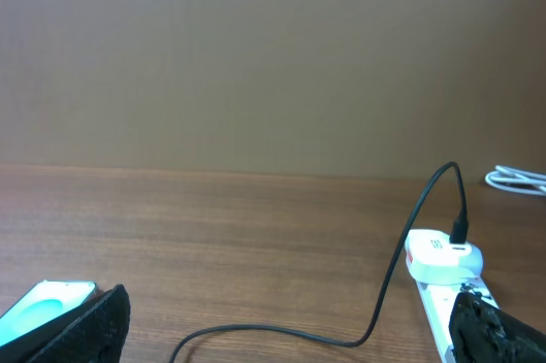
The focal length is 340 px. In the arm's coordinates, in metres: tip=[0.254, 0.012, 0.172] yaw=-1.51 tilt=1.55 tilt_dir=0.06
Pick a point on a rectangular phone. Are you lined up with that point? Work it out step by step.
Rectangular phone: at (54, 297)
Spot straight below the gripper: below the image
Offset right in the image ≈ -0.240 m
Offset up in the image ≈ 0.182 m
Image right, in the arm's axes = (cos(yaw), sin(yaw)) = (cos(-1.51), sin(-1.51)) = (0.061, -0.998)
Image up, in the arm's axes = (-sin(yaw), cos(yaw)) = (0.998, 0.061)
Move = offset right × image right + offset up × image up = -0.240 × (0.061, -0.998) + 0.182 × (0.998, 0.061) = (0.167, 0.251) m
New position = tip + move = (0.254, 0.012) + (0.167, 0.251) = (0.421, 0.263) m
Distance to move = √(0.167² + 0.251²) = 0.301 m
Lined up (within 0.02 m)? 0.301 ≥ 0.02, so no
